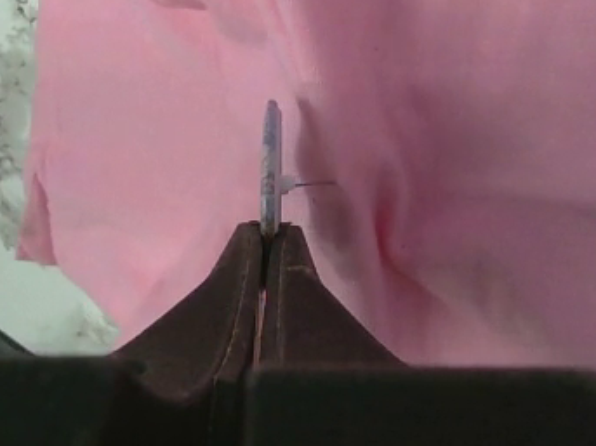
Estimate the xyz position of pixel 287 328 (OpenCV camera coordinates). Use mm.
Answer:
(-1, 14, 91)

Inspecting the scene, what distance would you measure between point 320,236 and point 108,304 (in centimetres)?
16.9

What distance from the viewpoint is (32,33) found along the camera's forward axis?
0.30 meters

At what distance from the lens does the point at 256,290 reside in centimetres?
10.8

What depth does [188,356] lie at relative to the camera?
0.08 metres

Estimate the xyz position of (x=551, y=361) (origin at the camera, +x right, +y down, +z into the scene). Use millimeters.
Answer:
(63, 34, 173)

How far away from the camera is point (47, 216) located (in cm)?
33.6

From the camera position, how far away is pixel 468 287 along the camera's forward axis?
0.589ft

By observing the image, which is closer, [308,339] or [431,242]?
[308,339]

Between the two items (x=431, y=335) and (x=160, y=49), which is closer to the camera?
(x=431, y=335)

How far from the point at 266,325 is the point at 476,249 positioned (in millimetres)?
96

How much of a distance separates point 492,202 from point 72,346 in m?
0.28

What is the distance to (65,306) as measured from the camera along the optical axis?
372 millimetres

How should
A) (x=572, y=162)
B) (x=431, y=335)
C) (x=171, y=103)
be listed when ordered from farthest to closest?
(x=171, y=103) > (x=431, y=335) > (x=572, y=162)

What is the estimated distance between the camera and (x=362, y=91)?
0.567ft

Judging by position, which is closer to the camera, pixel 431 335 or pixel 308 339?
pixel 308 339

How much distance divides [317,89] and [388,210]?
0.128 feet

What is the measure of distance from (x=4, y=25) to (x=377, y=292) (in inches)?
9.30

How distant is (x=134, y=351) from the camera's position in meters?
0.08

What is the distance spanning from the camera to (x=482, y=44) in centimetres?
15.6

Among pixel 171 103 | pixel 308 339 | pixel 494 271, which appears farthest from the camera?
pixel 171 103

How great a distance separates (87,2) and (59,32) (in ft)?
0.08

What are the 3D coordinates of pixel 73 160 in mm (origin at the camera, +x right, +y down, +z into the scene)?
(-99, -28, 299)
